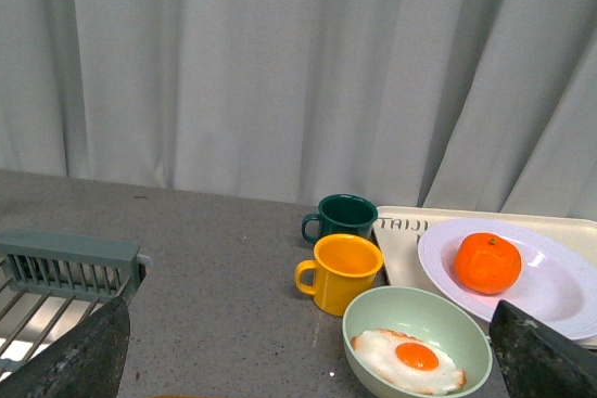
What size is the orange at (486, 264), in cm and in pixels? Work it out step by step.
Physical size ≈ 7.4 cm
Edges: (474, 290), (501, 237)
Apparent size = √((501 − 474)² + (290 − 237)²) = 59 px
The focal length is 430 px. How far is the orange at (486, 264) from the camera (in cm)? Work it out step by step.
Distance from the camera = focal length × physical size / apparent size = 430 × 7.4 / 59 = 53.9 cm
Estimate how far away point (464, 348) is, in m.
0.415
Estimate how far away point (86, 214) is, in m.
0.648
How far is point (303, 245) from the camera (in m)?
0.606
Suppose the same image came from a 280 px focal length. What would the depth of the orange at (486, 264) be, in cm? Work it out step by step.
Distance from the camera = focal length × physical size / apparent size = 280 × 7.4 / 59 = 35.1 cm
